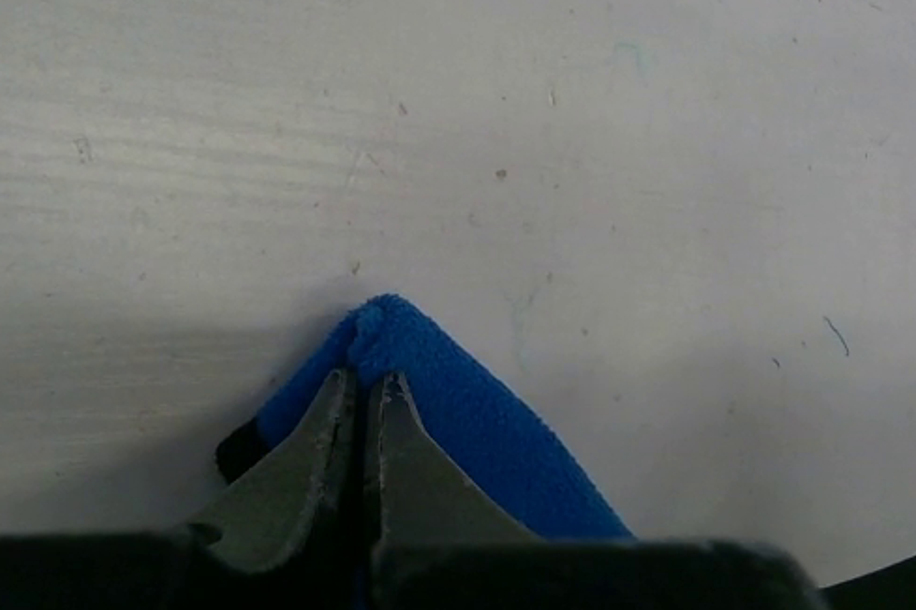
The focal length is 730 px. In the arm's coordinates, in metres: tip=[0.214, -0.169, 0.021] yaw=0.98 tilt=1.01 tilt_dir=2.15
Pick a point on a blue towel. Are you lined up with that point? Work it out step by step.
Blue towel: at (476, 418)
Spot straight below the gripper: (333, 377)
Error right in the image ≈ 0.025 m
Error up in the image ≈ -0.009 m
Image right, in the arm's axes = (cos(yaw), sin(yaw)) = (cos(0.98), sin(0.98)) = (0.557, 0.830)
Image up, in the arm's axes = (-sin(yaw), cos(yaw)) = (-0.830, 0.557)
Move = error right × image right + error up × image up = 0.025 × (0.557, 0.830) + (-0.009) × (-0.830, 0.557) = (0.021, 0.016) m
Target = tip + move = (0.214, -0.169) + (0.021, 0.016) = (0.235, -0.153) m
Distance to move = √(0.021² + 0.016²) = 0.026 m
Lined up (within 0.02 m)? 0.026 ≥ 0.02, so no
